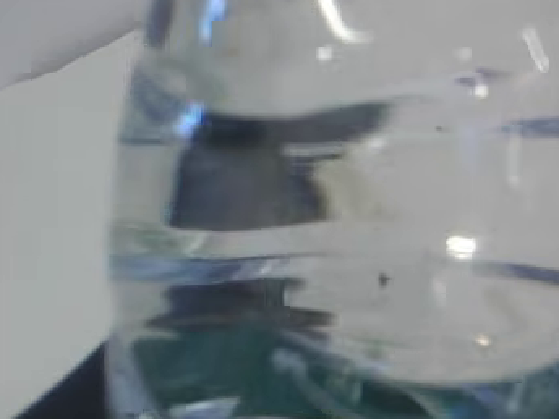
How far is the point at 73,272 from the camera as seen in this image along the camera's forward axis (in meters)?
0.69

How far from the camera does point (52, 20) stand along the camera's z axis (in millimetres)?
953

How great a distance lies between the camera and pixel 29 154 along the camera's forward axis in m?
0.85

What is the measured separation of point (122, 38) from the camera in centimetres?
98.4

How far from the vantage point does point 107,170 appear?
78.4 cm

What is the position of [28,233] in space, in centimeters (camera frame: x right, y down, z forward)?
(-22.5, 2.0, 74.9)

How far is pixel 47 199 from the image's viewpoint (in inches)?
30.72

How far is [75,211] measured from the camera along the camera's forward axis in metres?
0.75

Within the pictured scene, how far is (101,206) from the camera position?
0.74m

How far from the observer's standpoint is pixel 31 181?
0.81 metres
